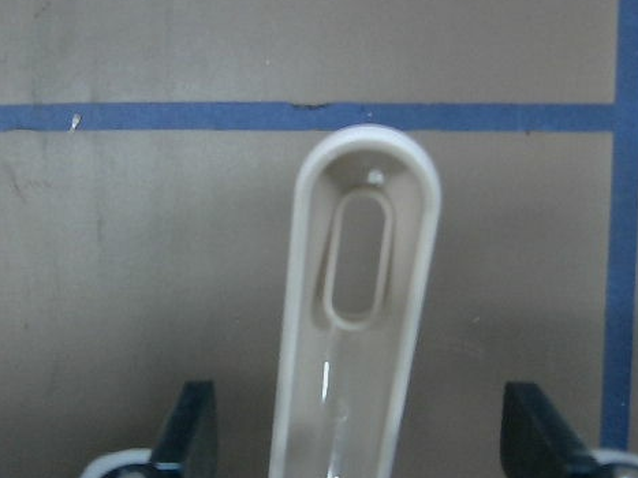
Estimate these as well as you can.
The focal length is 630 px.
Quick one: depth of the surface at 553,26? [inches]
8.7 in.
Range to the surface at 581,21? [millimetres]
221 mm.
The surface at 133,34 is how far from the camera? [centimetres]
23.2 cm.
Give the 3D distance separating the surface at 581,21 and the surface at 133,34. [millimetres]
158 mm.
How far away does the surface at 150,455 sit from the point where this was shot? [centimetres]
11.1 cm.
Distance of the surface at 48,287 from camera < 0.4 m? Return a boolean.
True
